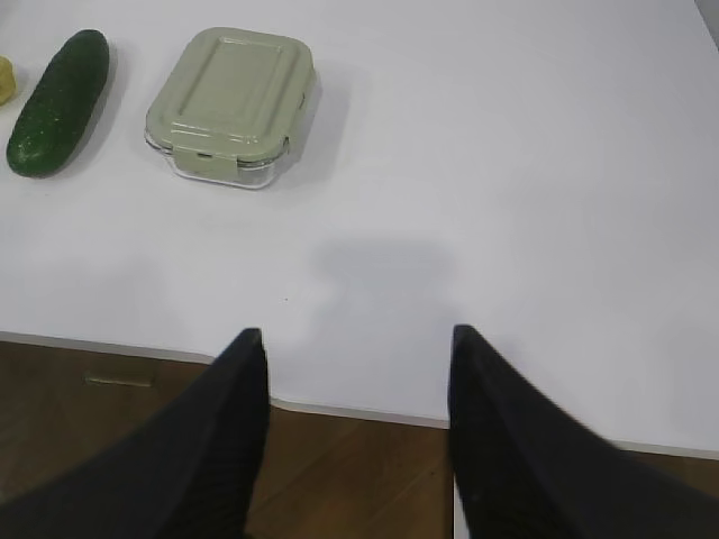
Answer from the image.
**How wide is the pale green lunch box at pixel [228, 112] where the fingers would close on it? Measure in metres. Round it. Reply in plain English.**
The pale green lunch box at pixel [228, 112]: about 0.11 m.

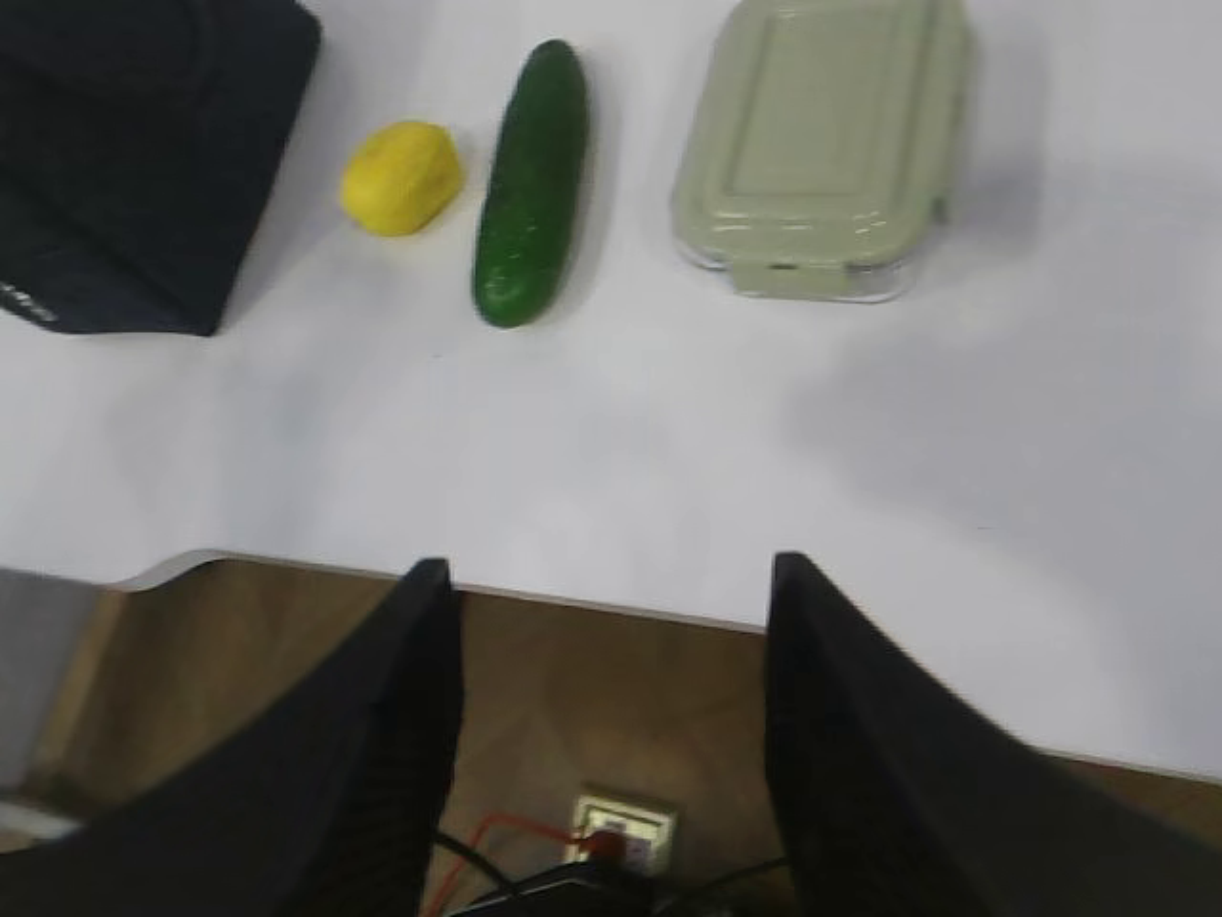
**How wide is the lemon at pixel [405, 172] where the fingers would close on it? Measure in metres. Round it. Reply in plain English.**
The lemon at pixel [405, 172]: about 0.07 m.

